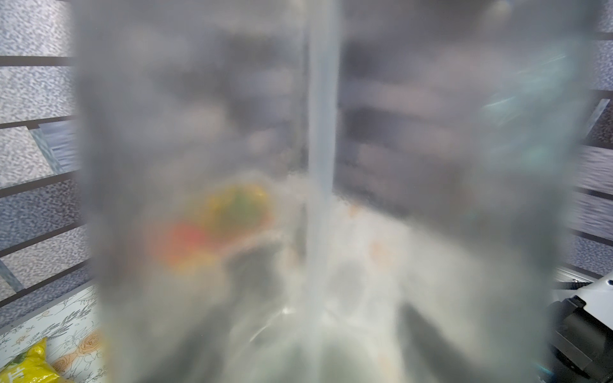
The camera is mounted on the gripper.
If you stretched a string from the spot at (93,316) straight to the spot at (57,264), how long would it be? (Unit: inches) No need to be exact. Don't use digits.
Five inches.
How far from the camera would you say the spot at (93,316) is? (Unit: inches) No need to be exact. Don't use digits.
Fifteen inches.
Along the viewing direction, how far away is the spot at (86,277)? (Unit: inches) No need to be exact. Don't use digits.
Eighteen inches.
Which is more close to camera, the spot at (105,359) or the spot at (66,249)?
The spot at (105,359).
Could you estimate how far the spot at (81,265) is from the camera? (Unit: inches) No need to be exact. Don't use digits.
Eighteen inches.
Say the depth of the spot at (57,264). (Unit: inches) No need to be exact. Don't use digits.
Seventeen inches.
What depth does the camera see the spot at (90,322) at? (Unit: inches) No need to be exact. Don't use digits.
Fifteen inches.
